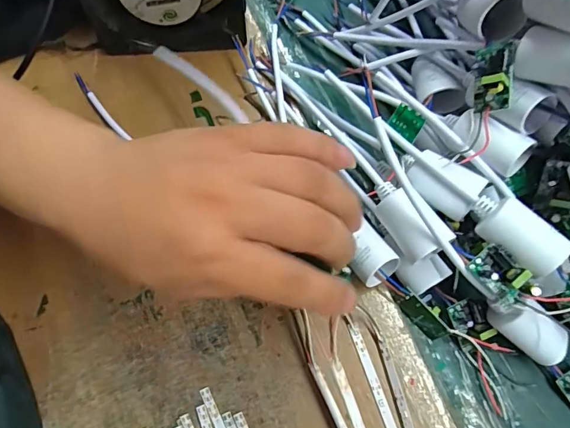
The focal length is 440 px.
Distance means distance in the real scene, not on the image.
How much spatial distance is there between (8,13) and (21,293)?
233 mm

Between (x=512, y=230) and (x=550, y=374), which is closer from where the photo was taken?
(x=512, y=230)

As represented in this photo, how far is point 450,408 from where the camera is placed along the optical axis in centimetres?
27.6

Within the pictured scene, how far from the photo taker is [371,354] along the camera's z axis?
283 millimetres

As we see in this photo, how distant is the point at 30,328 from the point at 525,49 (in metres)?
0.351

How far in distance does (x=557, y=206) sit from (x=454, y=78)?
105 mm

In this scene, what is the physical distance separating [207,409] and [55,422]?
99 mm

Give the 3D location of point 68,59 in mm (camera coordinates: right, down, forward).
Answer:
(-184, -129, 369)

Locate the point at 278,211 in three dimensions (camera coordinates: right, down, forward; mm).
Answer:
(-4, 0, 187)

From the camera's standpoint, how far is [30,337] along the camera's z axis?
28.3 centimetres

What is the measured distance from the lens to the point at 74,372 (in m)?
0.276

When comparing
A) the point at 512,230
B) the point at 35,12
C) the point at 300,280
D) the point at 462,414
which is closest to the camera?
the point at 300,280

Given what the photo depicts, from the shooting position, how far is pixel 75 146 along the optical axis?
210mm

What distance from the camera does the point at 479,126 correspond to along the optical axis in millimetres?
269

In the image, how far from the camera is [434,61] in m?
0.320

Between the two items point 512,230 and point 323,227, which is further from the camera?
point 512,230

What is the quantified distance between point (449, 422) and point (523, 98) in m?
0.198

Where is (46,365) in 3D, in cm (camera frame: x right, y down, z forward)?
(-16.1, 10.2, 27.8)

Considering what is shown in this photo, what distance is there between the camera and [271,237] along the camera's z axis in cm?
18.7

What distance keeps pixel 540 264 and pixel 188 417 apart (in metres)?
0.226

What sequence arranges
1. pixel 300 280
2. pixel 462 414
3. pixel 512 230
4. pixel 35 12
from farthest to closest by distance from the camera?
pixel 35 12 → pixel 462 414 → pixel 512 230 → pixel 300 280

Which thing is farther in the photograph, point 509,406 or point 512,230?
point 509,406

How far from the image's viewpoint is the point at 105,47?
1.212ft
